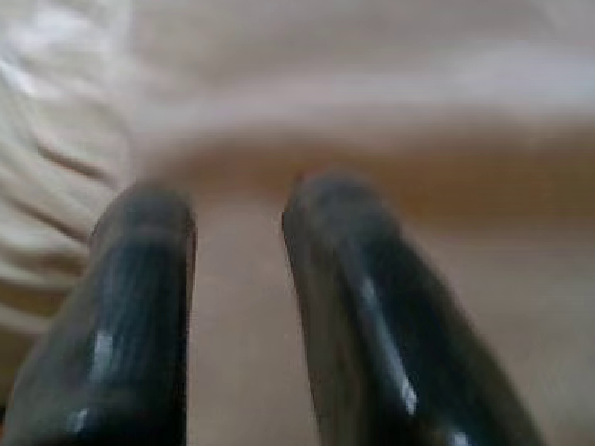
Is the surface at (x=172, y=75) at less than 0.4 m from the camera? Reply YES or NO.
YES
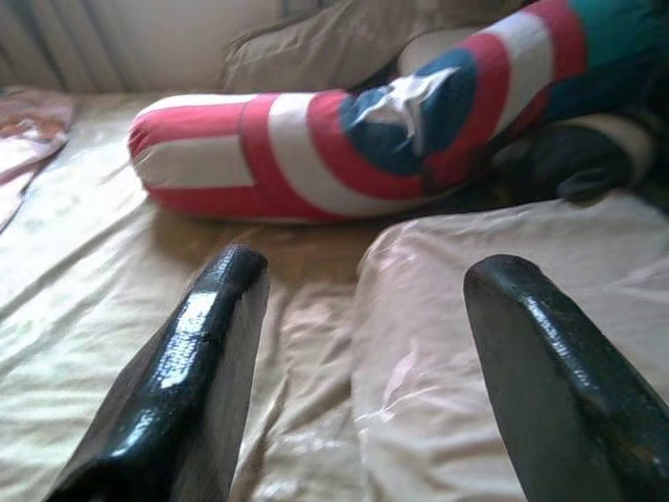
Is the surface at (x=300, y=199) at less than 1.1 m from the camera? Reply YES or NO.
YES
